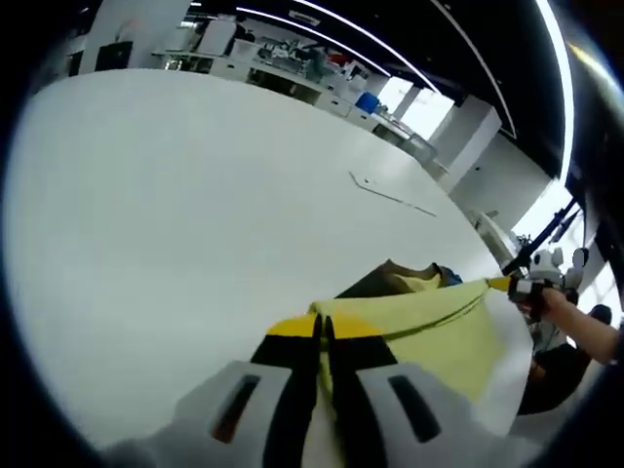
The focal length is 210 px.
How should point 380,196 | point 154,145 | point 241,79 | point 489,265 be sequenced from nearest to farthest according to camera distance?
point 154,145
point 380,196
point 489,265
point 241,79

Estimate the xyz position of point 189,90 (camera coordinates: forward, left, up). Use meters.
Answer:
(0.361, 0.341, 0.359)

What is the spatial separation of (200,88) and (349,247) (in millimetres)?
577

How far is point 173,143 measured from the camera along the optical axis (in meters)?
0.203

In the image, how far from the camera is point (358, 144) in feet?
1.917

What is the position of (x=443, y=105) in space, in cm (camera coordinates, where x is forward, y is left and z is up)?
(428.3, -345.6, 346.1)

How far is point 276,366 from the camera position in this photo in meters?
0.065

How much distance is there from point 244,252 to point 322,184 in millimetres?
174

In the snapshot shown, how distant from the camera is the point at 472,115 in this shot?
2.959 m

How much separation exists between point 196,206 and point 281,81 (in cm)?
314.1

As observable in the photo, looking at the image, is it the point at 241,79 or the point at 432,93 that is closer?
the point at 241,79

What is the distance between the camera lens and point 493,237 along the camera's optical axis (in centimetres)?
161.5

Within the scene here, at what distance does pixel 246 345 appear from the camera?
110mm

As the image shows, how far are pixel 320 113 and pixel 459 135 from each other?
4.210 meters

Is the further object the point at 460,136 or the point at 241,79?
the point at 460,136

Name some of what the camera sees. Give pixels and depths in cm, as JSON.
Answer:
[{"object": "white desk", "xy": [166, 195], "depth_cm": 15.3}, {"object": "thin strip", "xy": [388, 195], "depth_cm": 39.9}, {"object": "yellow garment", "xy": [429, 327], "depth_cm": 18.0}]

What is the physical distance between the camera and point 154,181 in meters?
0.154

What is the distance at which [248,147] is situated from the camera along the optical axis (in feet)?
0.908
